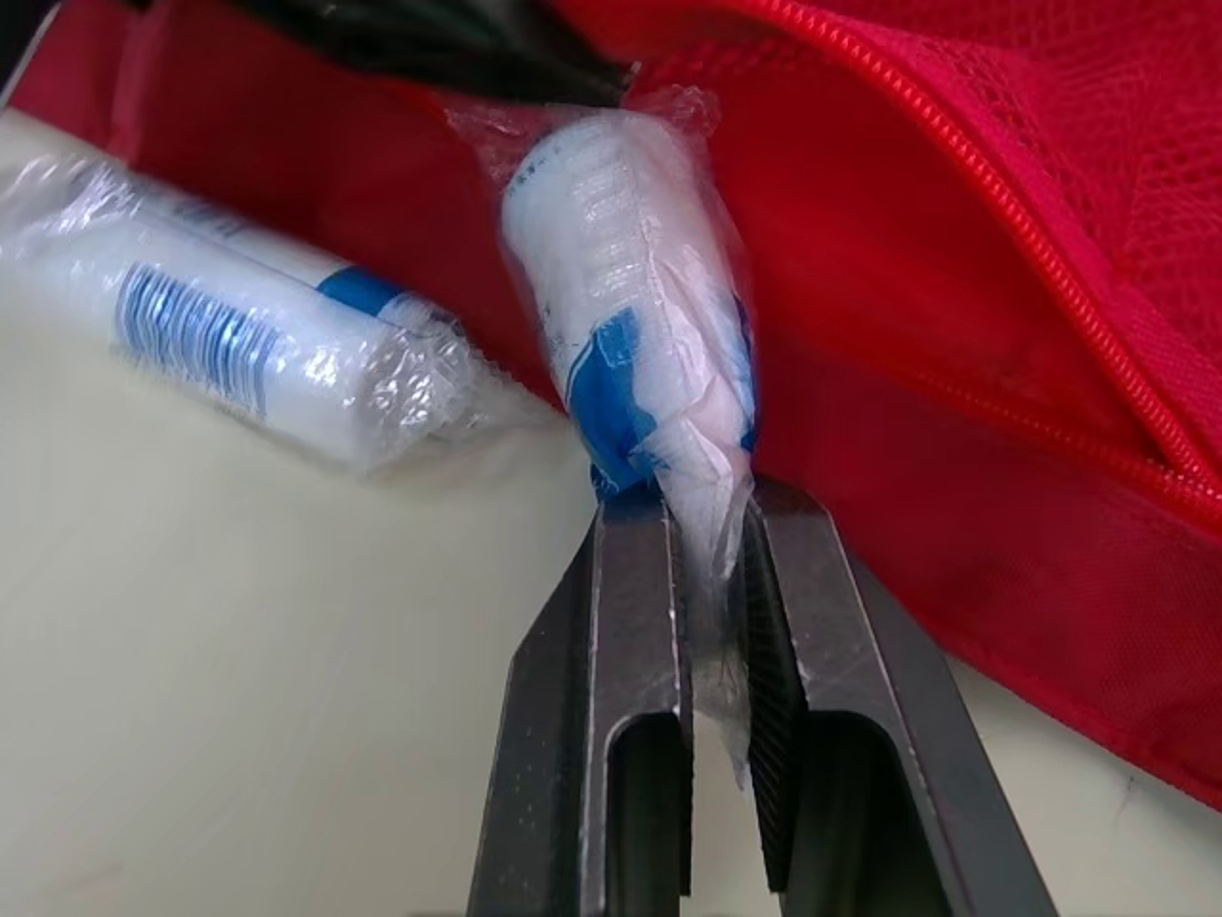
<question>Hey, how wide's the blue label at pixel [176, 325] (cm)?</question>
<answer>My estimate is 1.6 centimeters.</answer>
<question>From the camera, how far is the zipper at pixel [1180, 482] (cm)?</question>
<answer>Roughly 9.1 centimeters from the viewpoint.</answer>
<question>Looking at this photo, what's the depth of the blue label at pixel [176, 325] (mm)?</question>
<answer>About 134 millimeters.</answer>
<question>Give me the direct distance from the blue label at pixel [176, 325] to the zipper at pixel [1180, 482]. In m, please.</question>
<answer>The distance is about 0.159 meters.</answer>
